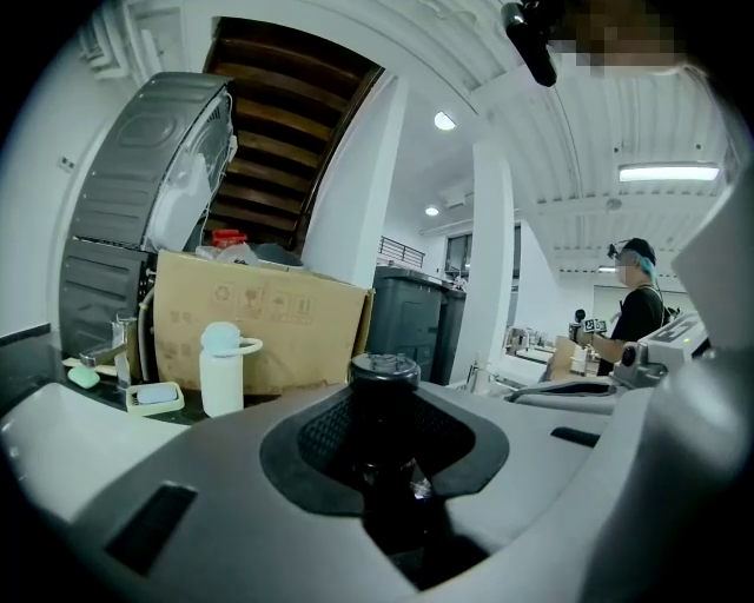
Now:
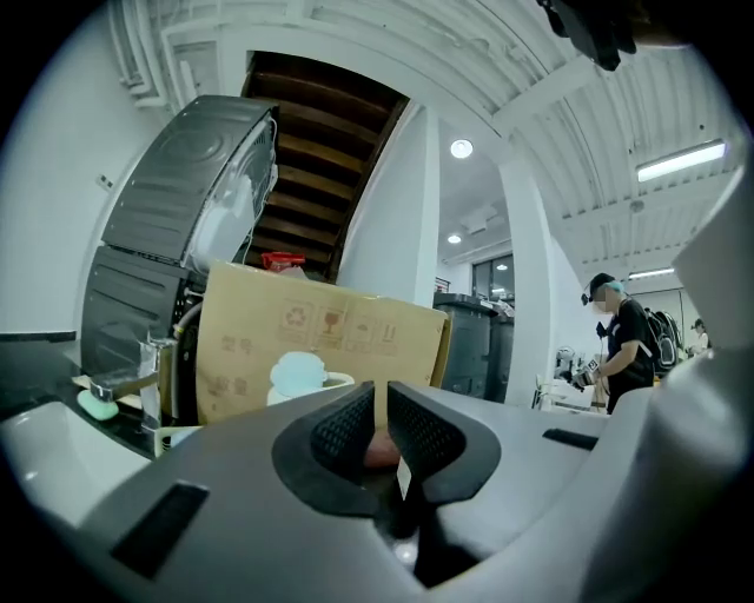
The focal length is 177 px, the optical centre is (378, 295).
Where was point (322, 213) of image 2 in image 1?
[286, 181]
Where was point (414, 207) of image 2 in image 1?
[365, 182]
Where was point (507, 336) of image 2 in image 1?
[459, 311]
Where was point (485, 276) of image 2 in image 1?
[460, 250]
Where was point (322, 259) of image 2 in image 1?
[287, 227]
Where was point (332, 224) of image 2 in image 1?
[297, 192]
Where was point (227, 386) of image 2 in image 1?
[177, 350]
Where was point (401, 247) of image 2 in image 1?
[350, 222]
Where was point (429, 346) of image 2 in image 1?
[347, 319]
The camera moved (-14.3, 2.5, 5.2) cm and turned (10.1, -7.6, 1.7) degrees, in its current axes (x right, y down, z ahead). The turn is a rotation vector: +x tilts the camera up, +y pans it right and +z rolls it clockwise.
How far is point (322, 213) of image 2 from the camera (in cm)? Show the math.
Match in image 1: (286, 181)
Lens distortion: too large to triangulate
Estimated depth: about 171.3 cm
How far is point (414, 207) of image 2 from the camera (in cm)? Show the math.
Match in image 1: (365, 182)
Lens distortion: too large to triangulate
Estimated depth: about 81.6 cm
